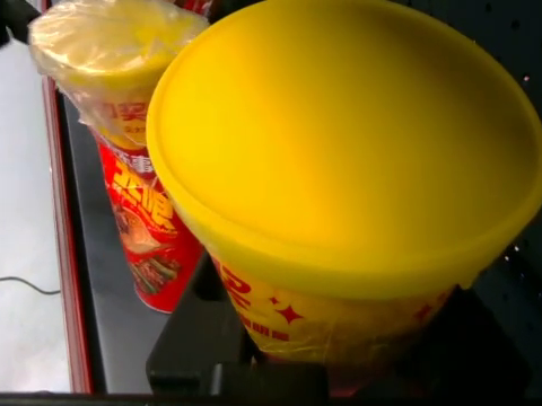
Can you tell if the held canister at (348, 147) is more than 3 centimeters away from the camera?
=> Yes
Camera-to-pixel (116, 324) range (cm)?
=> 29.1 centimeters
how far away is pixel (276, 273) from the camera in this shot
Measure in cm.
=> 5.0 centimeters
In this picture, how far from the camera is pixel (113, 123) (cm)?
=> 15.3 centimeters
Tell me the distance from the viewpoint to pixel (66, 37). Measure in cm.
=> 14.4 centimeters
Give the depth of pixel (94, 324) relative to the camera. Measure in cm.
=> 28.9 centimeters
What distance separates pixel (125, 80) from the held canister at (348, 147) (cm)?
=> 10.9 centimeters
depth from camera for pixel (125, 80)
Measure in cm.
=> 13.6 centimeters
